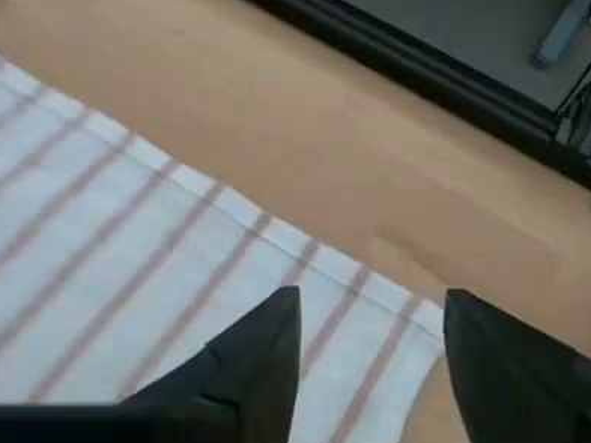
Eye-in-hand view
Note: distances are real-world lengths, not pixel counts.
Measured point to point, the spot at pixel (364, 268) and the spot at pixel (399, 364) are six centimetres apart.
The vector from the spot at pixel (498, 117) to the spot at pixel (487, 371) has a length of thirty centimetres.
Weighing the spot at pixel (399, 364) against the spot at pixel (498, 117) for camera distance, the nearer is the spot at pixel (399, 364).
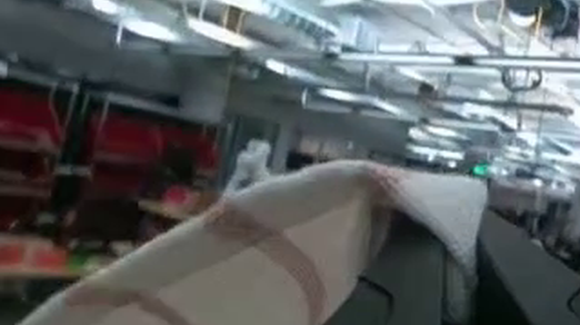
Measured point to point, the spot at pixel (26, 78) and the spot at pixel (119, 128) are seventy-two centimetres apart.
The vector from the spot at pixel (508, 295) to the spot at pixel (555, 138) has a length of five hundred thirty-seven centimetres.
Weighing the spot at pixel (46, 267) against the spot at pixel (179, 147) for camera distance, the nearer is the spot at pixel (46, 267).
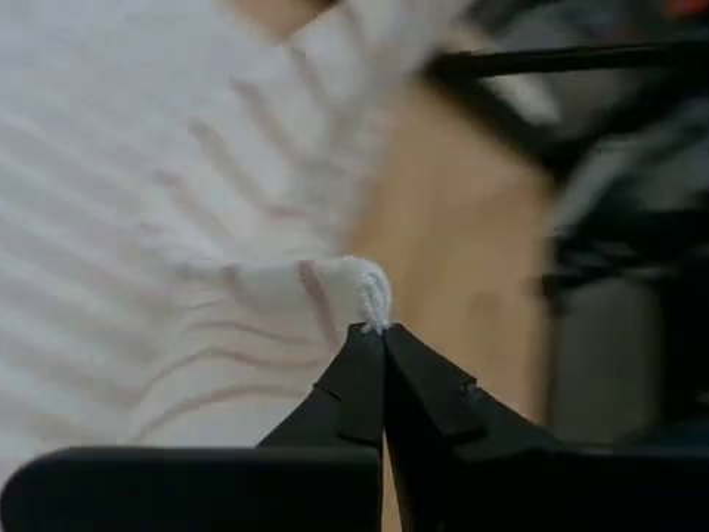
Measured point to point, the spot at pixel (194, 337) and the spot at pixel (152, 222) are nine centimetres apart.
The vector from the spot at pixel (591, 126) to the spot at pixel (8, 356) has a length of sixty-nine centimetres.
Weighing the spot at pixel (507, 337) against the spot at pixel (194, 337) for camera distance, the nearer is the spot at pixel (194, 337).
